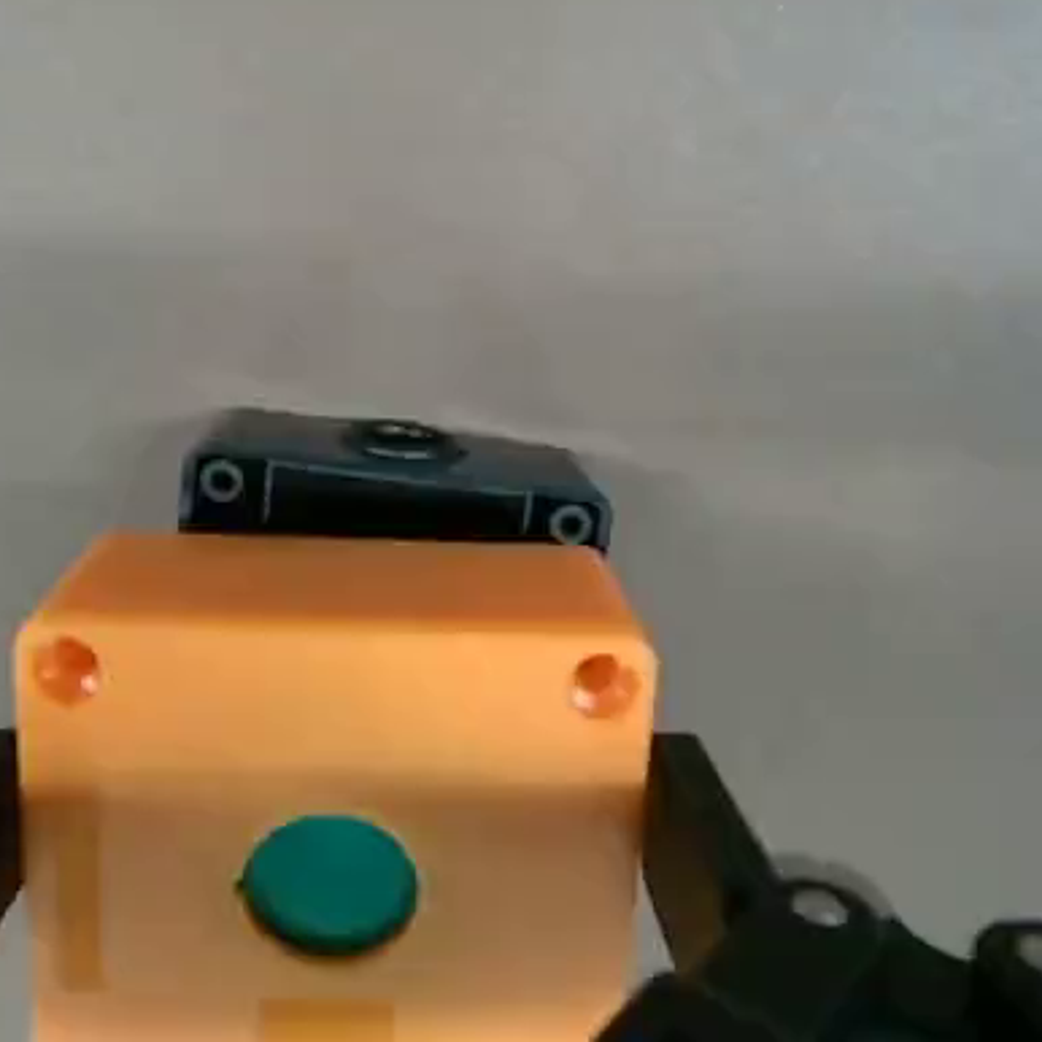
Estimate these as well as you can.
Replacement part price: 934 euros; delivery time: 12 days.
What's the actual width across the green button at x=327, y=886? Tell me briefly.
Just about 2.2 centimetres.
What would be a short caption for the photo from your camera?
Gripper view of two boxes
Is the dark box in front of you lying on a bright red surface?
No, the surface it's on is grey.
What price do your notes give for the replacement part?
The replacement part is priced at 934 euros.
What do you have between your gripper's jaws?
An orange box with a green button
